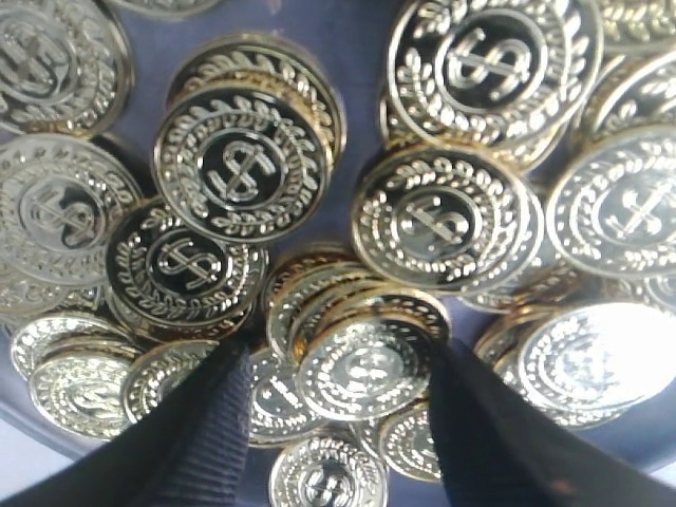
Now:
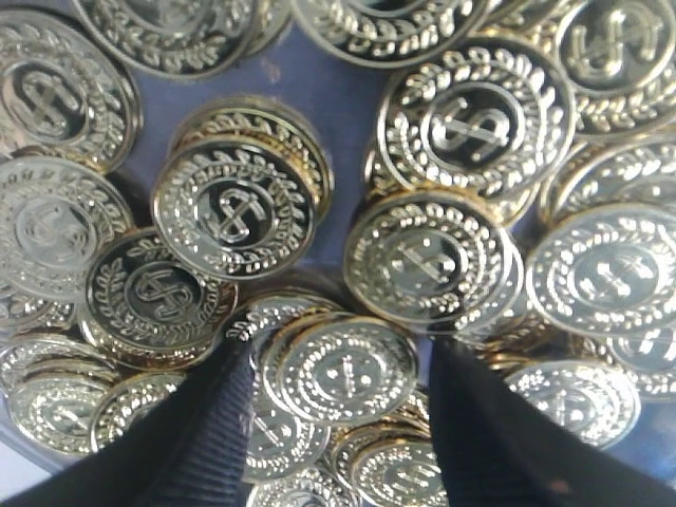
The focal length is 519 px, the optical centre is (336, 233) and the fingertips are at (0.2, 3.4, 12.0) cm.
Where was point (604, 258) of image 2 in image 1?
[629, 190]
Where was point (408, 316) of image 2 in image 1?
[422, 282]
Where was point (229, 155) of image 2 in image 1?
[228, 104]
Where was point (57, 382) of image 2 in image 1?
[77, 361]
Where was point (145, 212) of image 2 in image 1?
[146, 178]
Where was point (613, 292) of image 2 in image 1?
[642, 226]
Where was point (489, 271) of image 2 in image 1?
[505, 228]
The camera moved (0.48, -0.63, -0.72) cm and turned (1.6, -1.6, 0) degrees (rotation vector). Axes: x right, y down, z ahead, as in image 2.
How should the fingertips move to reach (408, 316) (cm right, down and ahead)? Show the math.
In image 1: (422, 282)
Lens distortion: small
With the camera's turn undone = (422, 282) rotated by (-1.6, 1.6, 0) degrees = (437, 297)
Parallax in x = 437 - 408 = 29 px
Pixels from centre = 437 - 336 = 101 px
Depth = (focal length * move right - pixels from centre * move ahead) / parallax = (519 * 0.48 - 101 * (-0.72)) / 29 = (249.12 - (-72.72)) / 29 = 321.84 / 29 = 11.1 cm
Right of the camera = (x - centre x) * depth / focal length = (408 - 336) * 11.1 / 519 = 1.5 cm
Down from the camera = (y - centre y) * depth / focal length = (316 - 233) * 11.1 / 519 = 1.8 cm
From the fingertips = (right, down, depth) - fingertips = (1.5, 1.8, 11.1) - (0.2, 3.4, 12.0) = (1.3, -1.6, -0.9) cm
Between the fingers? no
